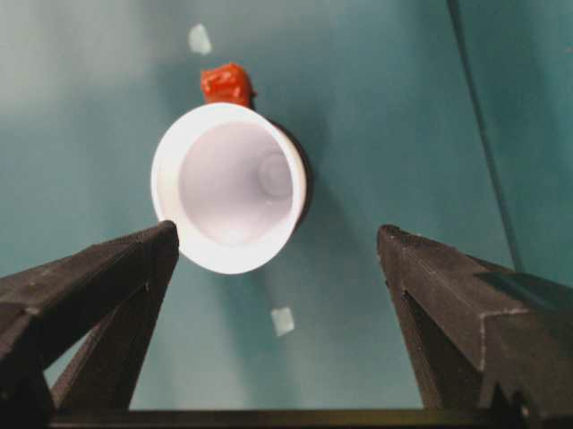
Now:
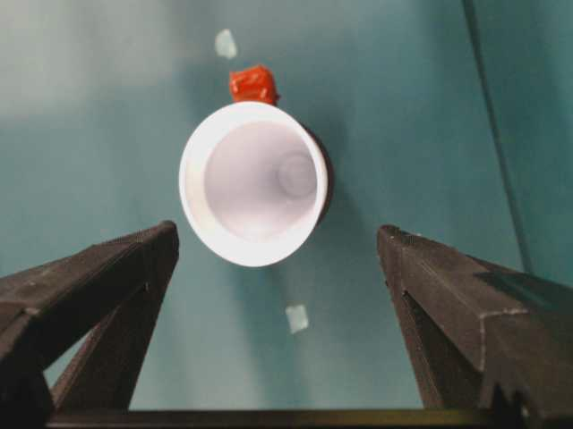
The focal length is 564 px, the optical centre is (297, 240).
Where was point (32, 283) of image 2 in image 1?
on the gripper
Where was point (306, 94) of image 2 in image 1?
[284, 90]
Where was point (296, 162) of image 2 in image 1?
[275, 162]
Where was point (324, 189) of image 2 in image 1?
[302, 190]
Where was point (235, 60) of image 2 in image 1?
[209, 56]
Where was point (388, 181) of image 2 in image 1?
[371, 178]
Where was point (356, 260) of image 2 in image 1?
[341, 260]
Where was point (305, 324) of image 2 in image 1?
[291, 327]
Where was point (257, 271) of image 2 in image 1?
[238, 277]
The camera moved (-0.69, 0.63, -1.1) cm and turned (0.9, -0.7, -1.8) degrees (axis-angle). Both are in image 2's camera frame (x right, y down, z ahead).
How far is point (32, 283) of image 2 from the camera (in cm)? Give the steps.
Match in image 1: it moves with the camera, so can't triangulate
Estimated depth ≈ 7.7 cm
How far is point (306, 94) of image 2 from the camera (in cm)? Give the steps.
Match in image 1: (284, 90)
Lens distortion: small
Corrected for the turn = (284, 90) rotated by (-0.9, 0.7, 1.8) degrees = (295, 99)
Disparity in x = 295 - 306 = -11 px
Pixels from centre = 295 - 297 = -2 px
Depth = (focal length * move right - pixels from centre * move ahead) / disparity = (564 * (-0.69) - (-2) * (-1.1)) / (-11) = (-389.16 - 2.2) / (-11) = -391.36 / (-11) = 35.6 cm
